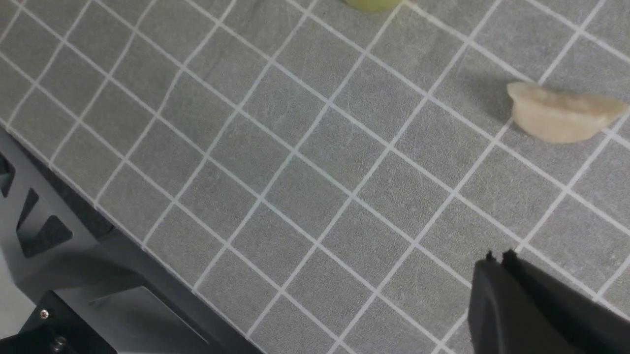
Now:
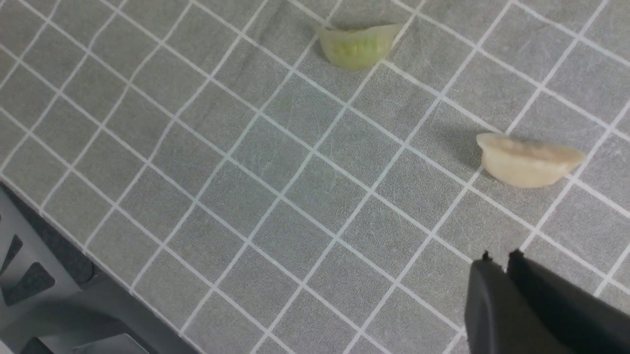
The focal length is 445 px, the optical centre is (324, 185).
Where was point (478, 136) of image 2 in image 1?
[509, 86]
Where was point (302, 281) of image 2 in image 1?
[316, 240]
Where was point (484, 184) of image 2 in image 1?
[512, 138]
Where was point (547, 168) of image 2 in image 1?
[584, 121]
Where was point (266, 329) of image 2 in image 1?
[279, 287]
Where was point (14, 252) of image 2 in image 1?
[30, 205]
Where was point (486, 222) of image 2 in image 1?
[513, 180]
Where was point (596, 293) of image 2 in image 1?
[628, 260]
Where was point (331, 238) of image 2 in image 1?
[347, 196]
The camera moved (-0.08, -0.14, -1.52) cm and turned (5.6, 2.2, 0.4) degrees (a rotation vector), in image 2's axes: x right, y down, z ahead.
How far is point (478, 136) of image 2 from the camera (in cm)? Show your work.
Same point in image 1: (509, 86)
Lens distortion: small
Corrected for the turn = (509, 86) rotated by (-5.6, -2.2, -0.4) degrees = (486, 131)
Parallax in x = 486 - 478 = 8 px, too small to triangulate
Estimated depth: about 27.2 cm
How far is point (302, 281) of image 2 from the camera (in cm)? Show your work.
Same point in image 1: (316, 240)
Lens distortion: small
Corrected for the turn = (316, 240) rotated by (-5.6, -2.2, -0.4) degrees = (299, 285)
Parallax in y = 285 - 281 = 4 px, too small to triangulate
Estimated depth: about 30.1 cm
